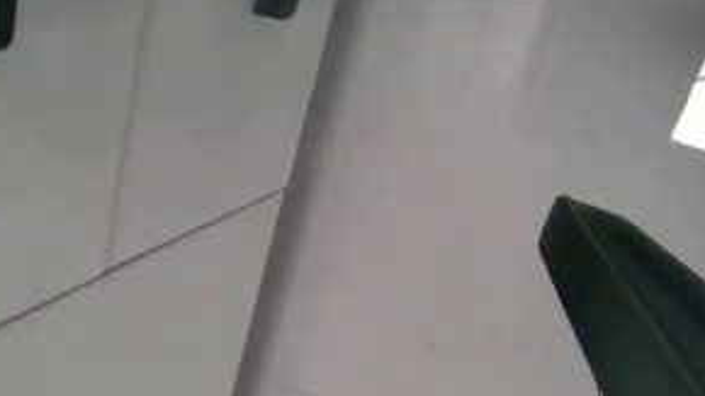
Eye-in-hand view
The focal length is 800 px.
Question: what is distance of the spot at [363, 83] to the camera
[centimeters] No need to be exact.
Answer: 70

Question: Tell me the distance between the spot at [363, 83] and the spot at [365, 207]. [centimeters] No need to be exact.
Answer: 11

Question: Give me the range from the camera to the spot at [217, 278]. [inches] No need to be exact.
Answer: 21

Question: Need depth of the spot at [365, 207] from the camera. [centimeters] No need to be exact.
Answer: 72

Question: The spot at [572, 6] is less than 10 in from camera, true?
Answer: no

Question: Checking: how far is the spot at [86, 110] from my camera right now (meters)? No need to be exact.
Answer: 0.35

